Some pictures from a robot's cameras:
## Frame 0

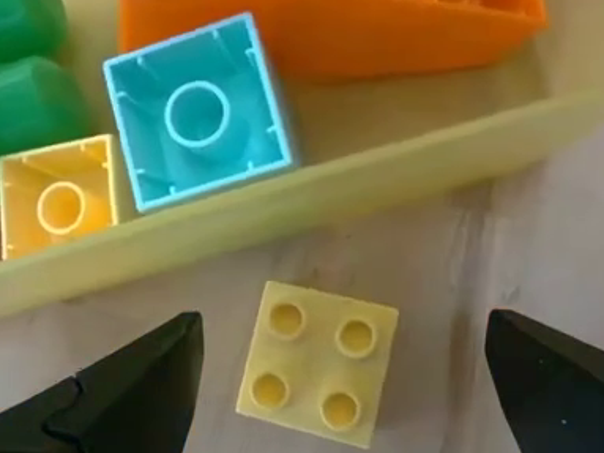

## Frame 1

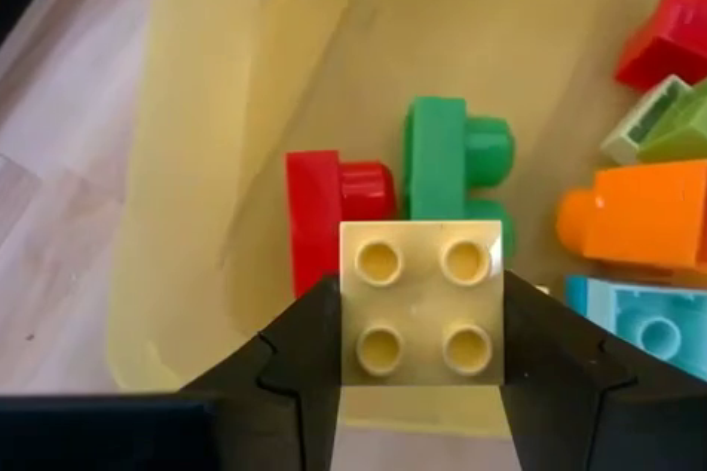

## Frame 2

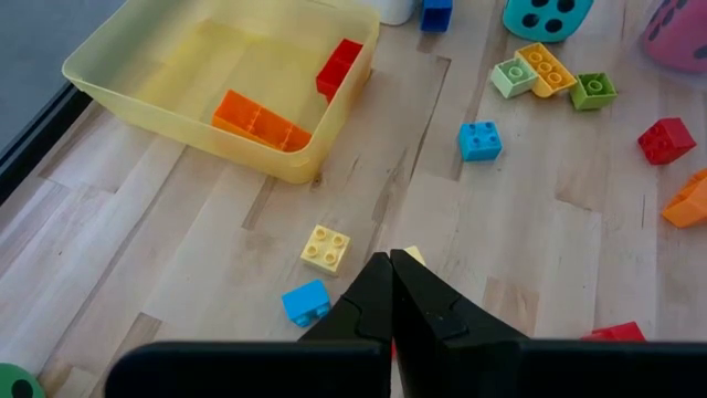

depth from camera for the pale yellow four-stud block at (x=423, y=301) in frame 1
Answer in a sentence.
The camera sees the pale yellow four-stud block at (x=423, y=301) in frame 1 at a depth of 9.2 centimeters.
